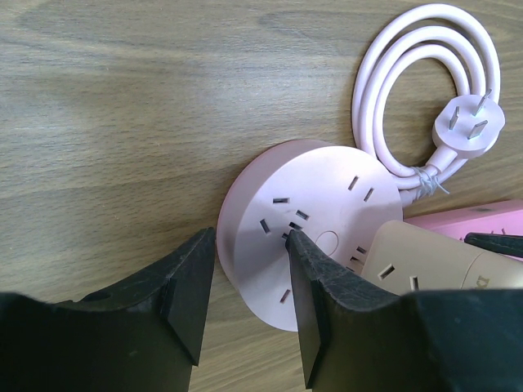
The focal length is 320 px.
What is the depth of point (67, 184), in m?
0.135
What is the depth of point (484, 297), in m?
0.034
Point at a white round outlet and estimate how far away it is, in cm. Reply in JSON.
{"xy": [329, 191], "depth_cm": 15.5}
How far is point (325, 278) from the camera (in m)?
0.087
